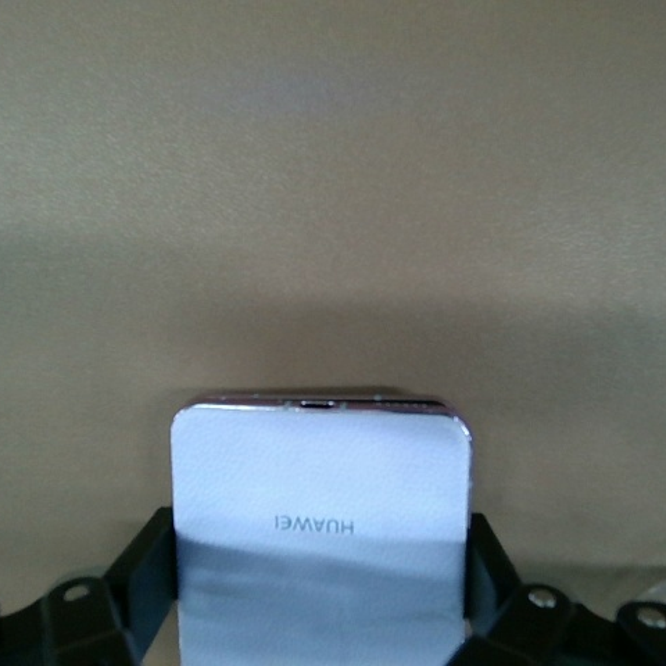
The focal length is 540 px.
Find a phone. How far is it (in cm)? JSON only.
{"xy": [323, 507], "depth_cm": 13.2}
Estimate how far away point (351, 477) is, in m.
0.131
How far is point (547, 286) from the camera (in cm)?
14.9
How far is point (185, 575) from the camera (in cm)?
13.6
